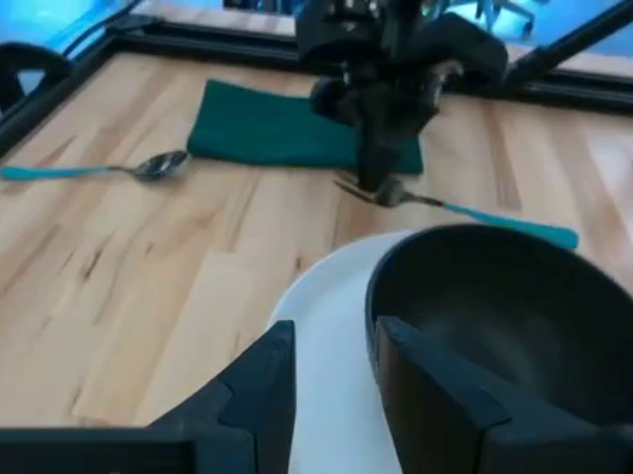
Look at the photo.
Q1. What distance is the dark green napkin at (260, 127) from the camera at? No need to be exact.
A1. roughly 47 centimeters

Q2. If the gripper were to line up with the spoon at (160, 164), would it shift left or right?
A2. left

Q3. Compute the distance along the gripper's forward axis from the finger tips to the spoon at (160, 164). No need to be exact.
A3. roughly 33 centimeters

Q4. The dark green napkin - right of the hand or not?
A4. no

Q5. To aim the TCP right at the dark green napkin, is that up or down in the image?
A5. up

